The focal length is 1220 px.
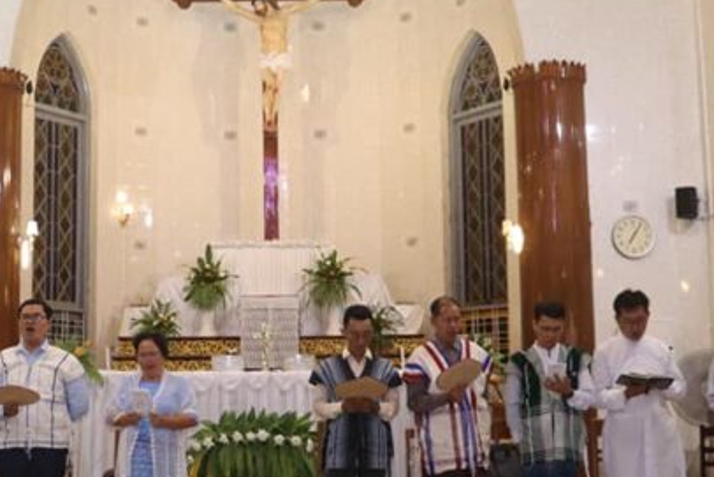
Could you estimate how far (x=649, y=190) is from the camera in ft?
39.0

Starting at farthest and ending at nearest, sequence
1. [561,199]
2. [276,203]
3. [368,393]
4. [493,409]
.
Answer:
[276,203] > [561,199] > [493,409] > [368,393]

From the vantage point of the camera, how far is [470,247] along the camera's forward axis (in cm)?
1411

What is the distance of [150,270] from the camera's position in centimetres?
1421

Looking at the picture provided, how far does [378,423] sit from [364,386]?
40 cm

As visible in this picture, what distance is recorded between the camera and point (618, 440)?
6886 millimetres

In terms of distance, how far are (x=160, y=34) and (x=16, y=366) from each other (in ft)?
28.9

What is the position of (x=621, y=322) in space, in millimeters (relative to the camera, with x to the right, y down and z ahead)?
(1439, 463, 6817)

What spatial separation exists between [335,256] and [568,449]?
6106 mm

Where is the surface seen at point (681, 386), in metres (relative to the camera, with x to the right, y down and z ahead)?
(1.76, 0.81, 6.82)

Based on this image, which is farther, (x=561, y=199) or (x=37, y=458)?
(x=561, y=199)

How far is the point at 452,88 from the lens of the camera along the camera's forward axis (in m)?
14.5

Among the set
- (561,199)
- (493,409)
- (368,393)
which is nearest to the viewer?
(368,393)

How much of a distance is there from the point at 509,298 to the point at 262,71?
3764 millimetres

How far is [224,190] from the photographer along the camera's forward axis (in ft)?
48.4

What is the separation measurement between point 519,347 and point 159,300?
3.71 metres

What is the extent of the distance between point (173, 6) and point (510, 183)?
4.79 metres

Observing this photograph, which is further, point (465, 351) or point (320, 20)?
point (320, 20)

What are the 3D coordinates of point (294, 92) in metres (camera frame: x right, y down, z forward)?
(-0.77, -1.79, 15.04)

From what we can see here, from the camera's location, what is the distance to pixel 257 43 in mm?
15058

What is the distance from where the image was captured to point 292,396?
27.7 ft

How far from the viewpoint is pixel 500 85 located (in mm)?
13979

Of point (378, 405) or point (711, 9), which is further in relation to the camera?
point (711, 9)
